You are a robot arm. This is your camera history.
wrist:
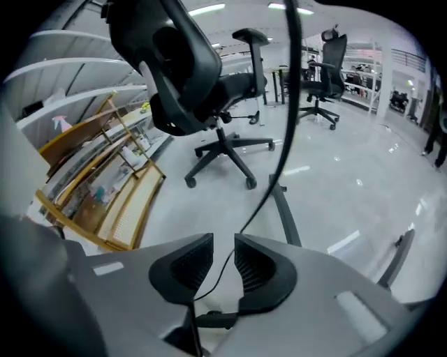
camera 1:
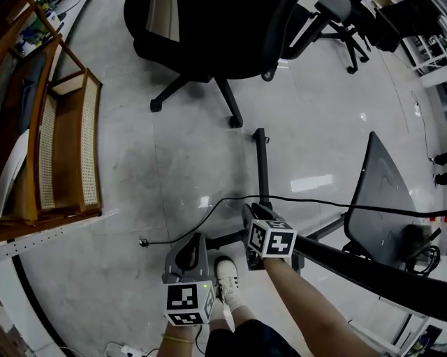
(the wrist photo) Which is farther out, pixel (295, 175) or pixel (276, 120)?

pixel (276, 120)

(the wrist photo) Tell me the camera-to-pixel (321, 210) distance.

338 millimeters

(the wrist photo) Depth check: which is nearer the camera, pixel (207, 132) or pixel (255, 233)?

pixel (255, 233)

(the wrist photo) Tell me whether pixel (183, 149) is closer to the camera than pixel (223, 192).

no

